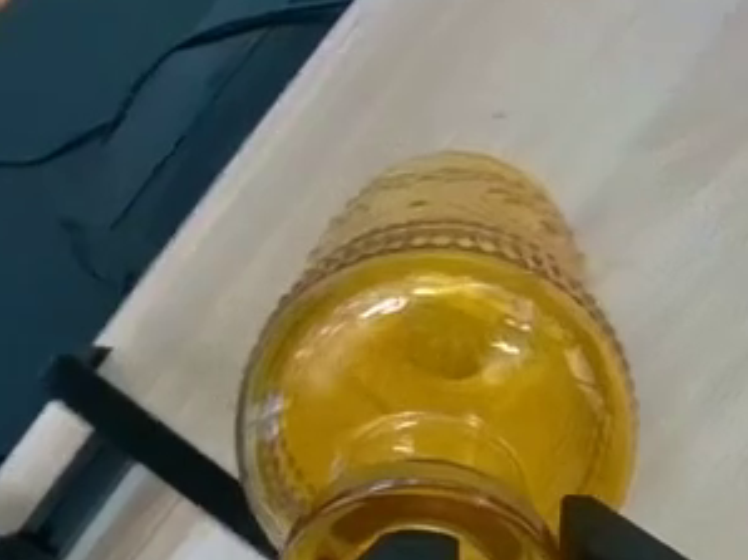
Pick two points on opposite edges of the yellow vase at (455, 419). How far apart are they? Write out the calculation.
Real size ≈ 6.0 cm
Edges: (267, 325), (619, 502)
Size in pixels = √((619 - 267)² + (502 - 325)²) = 394 px
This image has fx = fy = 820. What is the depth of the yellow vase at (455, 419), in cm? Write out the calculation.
Depth = focal length × real size / size in pixels = 820 × 6.0 / 394 = 12.5 cm
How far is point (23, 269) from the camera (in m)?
1.153
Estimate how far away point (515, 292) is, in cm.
11.9
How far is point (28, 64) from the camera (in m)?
1.151
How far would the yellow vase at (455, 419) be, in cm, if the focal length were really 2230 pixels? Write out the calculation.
Depth = focal length × real size / size in pixels = 2230 × 6.0 / 394 = 34.0 cm
